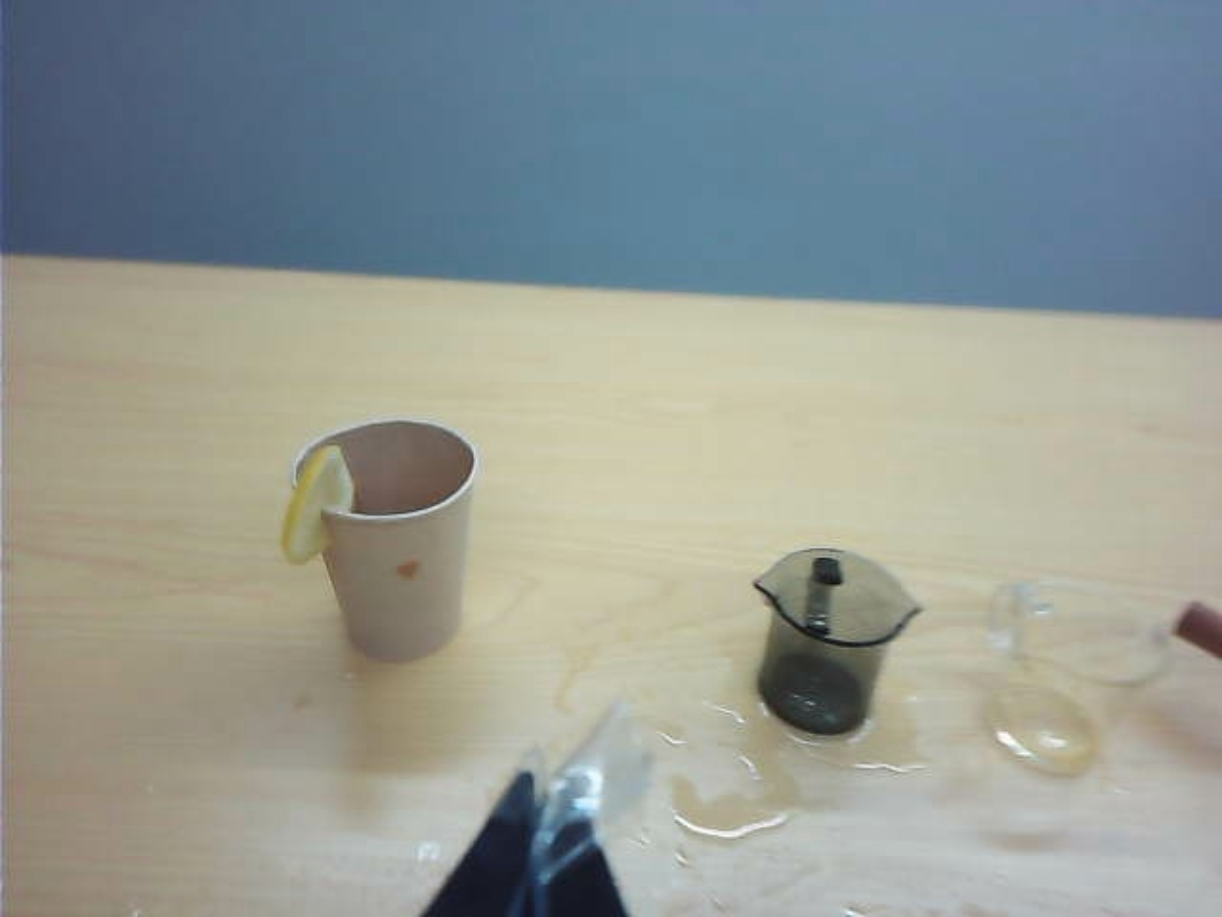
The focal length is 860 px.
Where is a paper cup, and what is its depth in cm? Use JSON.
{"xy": [405, 554], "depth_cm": 35.8}
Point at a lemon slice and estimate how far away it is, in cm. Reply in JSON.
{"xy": [316, 501], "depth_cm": 33.0}
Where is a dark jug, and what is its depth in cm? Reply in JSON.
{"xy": [831, 640], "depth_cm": 34.5}
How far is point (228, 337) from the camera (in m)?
0.649
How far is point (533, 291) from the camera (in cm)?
75.2
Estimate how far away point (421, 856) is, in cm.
32.4
